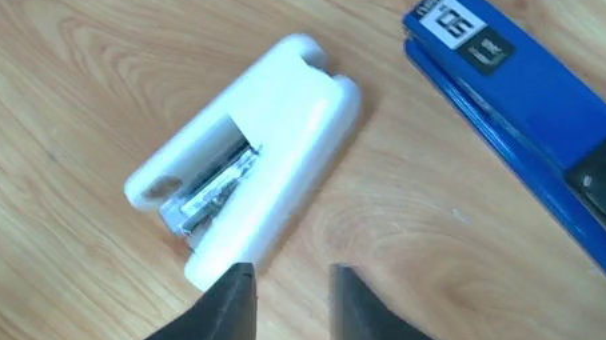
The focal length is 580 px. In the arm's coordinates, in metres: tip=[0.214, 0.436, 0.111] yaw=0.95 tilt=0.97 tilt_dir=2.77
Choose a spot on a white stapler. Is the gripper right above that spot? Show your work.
White stapler: pixel (228, 180)
Spot straight below the gripper: (377, 264)
Gap right in the picture ~ -0.057 m
Gap up in the picture ~ 0.035 m
Picture right, in the arm's axes = (cos(yaw), sin(yaw)) = (cos(0.95), sin(0.95)) = (0.582, 0.813)
Picture up, in the arm's axes = (-sin(yaw), cos(yaw)) = (-0.813, 0.582)
Move = gap right * picture right + gap up * picture up = -0.057 * (0.582, 0.813) + 0.035 * (-0.813, 0.582) = (-0.062, -0.026) m
New position = tip + move = (0.214, 0.436) + (-0.062, -0.026) = (0.152, 0.410) m
Length of the move = sqrt((-0.062)**2 + (-0.026)**2) = 0.067 m
Lined up (within 0.02 m)? 0.067 >= 0.02, so no
